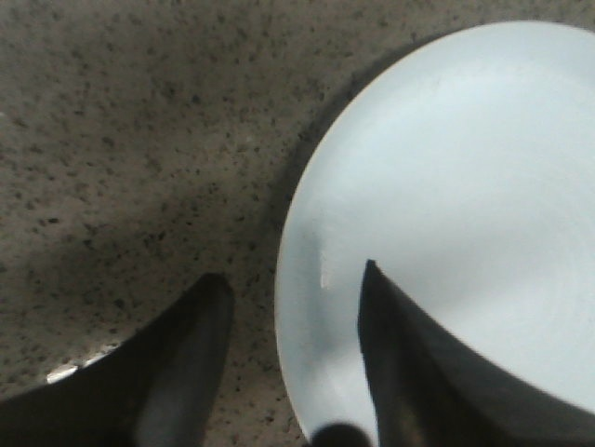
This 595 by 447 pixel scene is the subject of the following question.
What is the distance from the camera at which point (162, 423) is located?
0.256 feet

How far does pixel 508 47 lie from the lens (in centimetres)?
15.6

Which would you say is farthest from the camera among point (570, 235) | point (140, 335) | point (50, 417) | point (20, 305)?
point (570, 235)

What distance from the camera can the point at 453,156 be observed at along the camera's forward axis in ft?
0.547

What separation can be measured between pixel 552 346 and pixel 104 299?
0.535ft

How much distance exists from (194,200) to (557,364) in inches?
5.85

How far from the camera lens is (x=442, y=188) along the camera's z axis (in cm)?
16.7

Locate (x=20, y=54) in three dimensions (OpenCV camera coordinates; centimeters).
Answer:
(-8.7, -4.7, 14.5)

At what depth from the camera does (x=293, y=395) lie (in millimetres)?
139

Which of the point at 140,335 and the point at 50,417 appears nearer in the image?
the point at 50,417

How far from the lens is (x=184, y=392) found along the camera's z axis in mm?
89

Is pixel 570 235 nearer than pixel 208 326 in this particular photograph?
No

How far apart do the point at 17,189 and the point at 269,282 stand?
0.280 ft

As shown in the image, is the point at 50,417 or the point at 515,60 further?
the point at 515,60

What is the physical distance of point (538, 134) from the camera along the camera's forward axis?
17.2cm

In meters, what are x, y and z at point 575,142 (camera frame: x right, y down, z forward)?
(0.105, -0.023, 0.174)

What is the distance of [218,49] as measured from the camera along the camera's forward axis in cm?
15.6

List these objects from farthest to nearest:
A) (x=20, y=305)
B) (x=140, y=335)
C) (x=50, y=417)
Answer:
(x=20, y=305), (x=140, y=335), (x=50, y=417)

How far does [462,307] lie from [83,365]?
0.131 m

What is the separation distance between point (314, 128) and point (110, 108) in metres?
0.068

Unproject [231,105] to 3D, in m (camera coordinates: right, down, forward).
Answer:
(-0.023, -0.033, 0.157)

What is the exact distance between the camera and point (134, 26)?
151 mm
